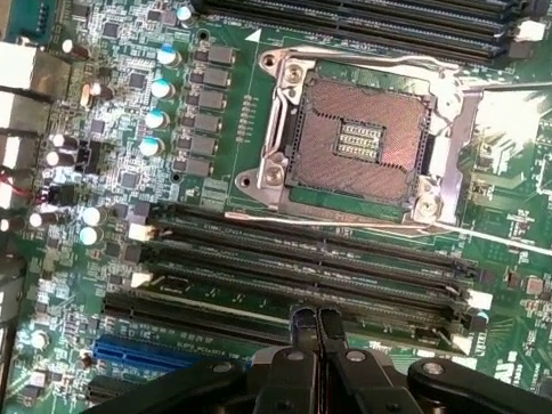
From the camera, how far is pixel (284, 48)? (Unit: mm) 201 millimeters
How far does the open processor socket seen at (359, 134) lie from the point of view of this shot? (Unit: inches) 7.9 inches
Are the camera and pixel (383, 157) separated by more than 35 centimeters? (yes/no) No
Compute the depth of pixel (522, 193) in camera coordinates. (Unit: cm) 19.9 centimeters
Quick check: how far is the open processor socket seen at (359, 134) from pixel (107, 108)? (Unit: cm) 11.6 centimeters
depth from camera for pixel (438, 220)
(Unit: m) 0.196 meters
